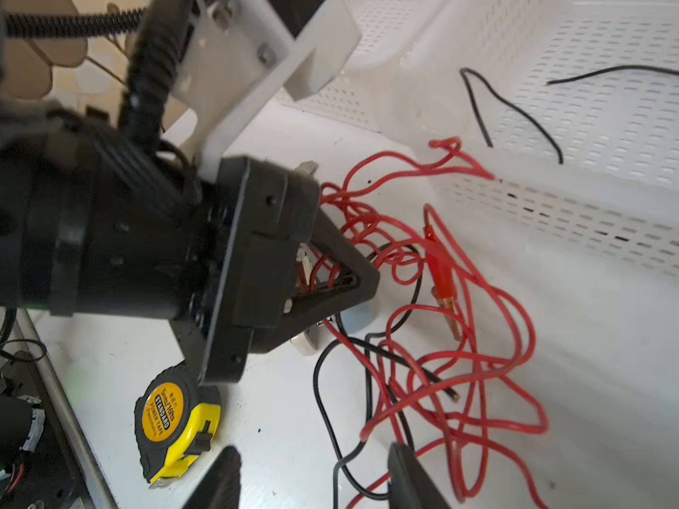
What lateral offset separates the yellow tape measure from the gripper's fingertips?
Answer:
10.4 cm to the left.
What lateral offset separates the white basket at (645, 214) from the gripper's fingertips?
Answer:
15.1 cm to the right.
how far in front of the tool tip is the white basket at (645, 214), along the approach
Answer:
About 8.3 cm.
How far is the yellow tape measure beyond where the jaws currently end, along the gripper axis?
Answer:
About 12.8 cm.
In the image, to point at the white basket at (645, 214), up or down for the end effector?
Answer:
Up.
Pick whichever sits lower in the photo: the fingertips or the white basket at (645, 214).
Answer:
The fingertips.
